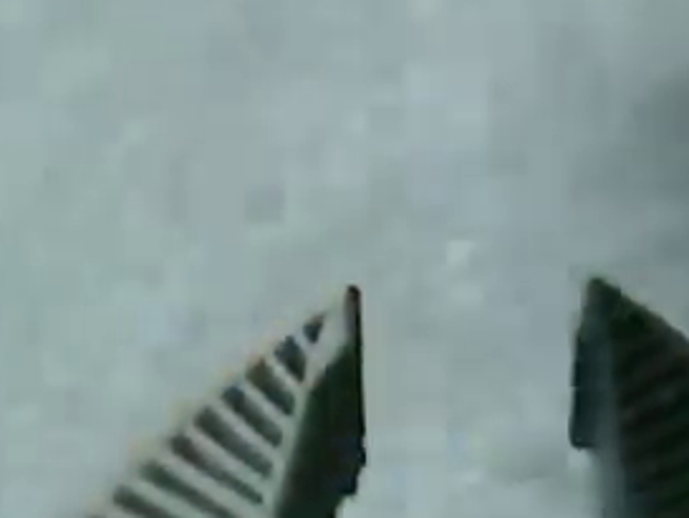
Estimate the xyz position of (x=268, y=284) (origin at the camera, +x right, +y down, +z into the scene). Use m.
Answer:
(-0.015, 0.005, 0.227)

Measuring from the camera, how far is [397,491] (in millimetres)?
221

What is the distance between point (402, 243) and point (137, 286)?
5.6cm

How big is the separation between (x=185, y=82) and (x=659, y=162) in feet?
0.315

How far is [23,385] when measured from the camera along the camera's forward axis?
0.246 meters

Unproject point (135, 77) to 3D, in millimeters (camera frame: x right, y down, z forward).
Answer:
(-43, -37, 240)

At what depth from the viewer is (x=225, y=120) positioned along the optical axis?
23.1 cm

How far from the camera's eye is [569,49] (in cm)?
21.2

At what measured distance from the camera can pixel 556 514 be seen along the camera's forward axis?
0.708ft

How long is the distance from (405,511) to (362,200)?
0.059m

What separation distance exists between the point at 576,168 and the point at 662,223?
1.9 cm

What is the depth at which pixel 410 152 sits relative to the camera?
21.9 centimetres

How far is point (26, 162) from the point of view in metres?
0.248

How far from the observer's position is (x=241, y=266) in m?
0.229

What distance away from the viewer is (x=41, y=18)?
0.815 ft

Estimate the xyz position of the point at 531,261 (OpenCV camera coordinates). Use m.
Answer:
(0.035, 0.001, 0.215)

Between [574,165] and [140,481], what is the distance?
0.434ft
